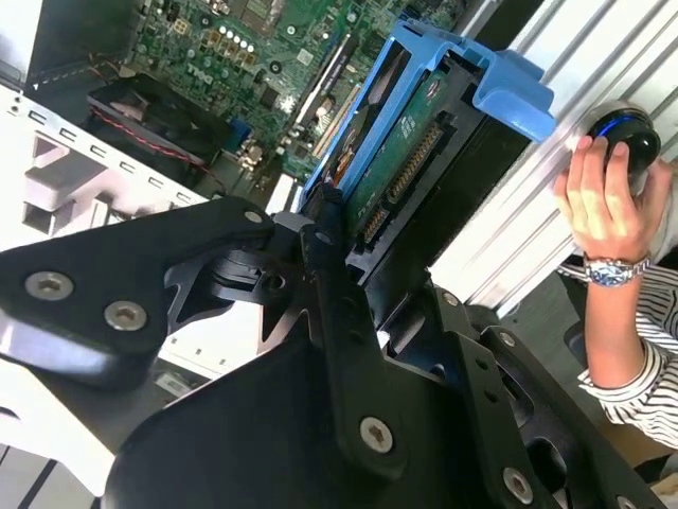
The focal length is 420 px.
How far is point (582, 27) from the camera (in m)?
0.40
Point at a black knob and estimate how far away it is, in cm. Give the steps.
Position in the image: (627, 124)
Edge pixels: (612, 112), (644, 170)
Size in pixels = sqrt((644 - 612)^2 + (170 - 112)^2) = 66 px
Actual size: about 6.4 cm
Distance from the camera = focal length * actual size / size in pixels = 420 * 6.4 / 66 = 40.7 cm
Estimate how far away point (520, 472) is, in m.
0.07
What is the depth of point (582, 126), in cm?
43.9
